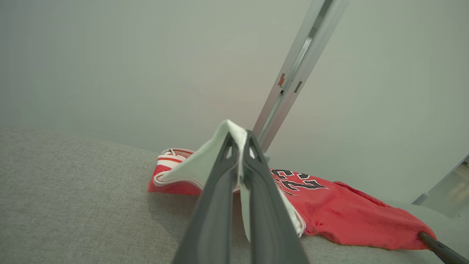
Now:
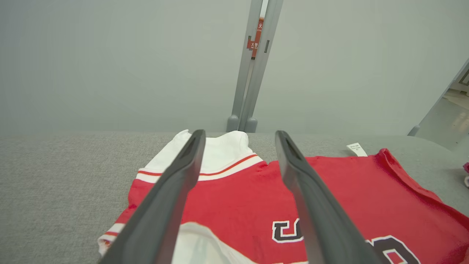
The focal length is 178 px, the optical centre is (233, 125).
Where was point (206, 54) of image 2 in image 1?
[237, 81]
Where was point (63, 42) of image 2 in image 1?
[99, 38]
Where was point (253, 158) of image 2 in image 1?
hidden
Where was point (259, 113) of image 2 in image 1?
[274, 149]
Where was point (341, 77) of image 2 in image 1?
[363, 131]
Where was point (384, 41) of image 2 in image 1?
[411, 105]
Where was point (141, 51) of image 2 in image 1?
[174, 64]
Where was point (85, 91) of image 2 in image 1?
[106, 90]
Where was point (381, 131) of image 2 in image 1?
[390, 192]
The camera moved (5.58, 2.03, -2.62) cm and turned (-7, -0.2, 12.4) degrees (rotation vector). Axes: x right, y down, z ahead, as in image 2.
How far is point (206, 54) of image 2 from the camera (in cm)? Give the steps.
Same point in image 1: (237, 81)
Lens distortion: small
Without the rotation = (237, 81) rotated by (7, 0.2, -12.4) degrees = (225, 57)
Shift in x = 225 − 206 = 19 px
Pixels from centre = 225 − 233 = -8 px
Depth = (focal length × move right − pixels from centre × move ahead) ÷ shift = (178 × 5.58 − (-8) × (-2.62)) ÷ 19 = (993.24 − 20.96) ÷ 19 = 972.28 ÷ 19 = 51.2 cm
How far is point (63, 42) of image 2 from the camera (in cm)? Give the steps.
Same point in image 1: (99, 38)
Lens distortion: too large to triangulate
Estimated depth ≈ 42.1 cm
